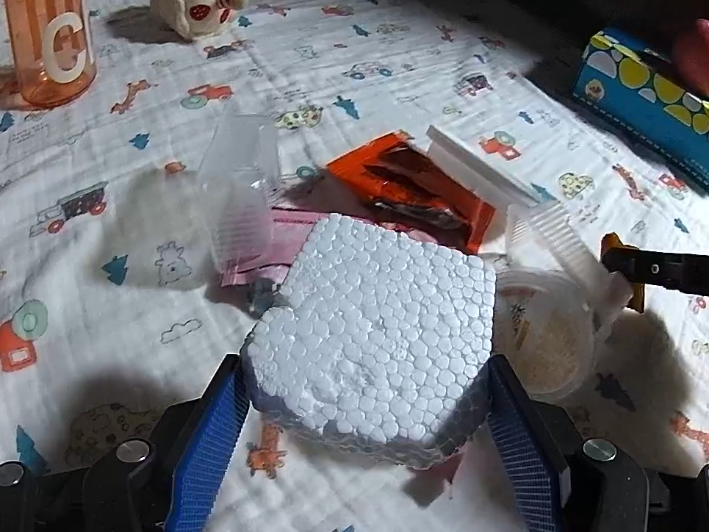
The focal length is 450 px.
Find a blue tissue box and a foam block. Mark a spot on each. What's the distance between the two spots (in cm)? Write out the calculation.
Blue tissue box: at (707, 138), depth: about 36.6 cm
Foam block: at (369, 353), depth: about 11.5 cm
Gap in the image plane: about 39.2 cm
Depth gap = 36.6 - 11.5 = 25.1 cm
Total distance = sqrt(gap in the image plane^2 + depth gap^2) = sqrt(39.2^2 + 25.1^2) = 46.5 cm
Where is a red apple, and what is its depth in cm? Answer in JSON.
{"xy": [703, 48], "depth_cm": 33.2}
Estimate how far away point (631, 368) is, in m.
0.233
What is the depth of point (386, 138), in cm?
31.2
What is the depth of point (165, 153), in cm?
28.5
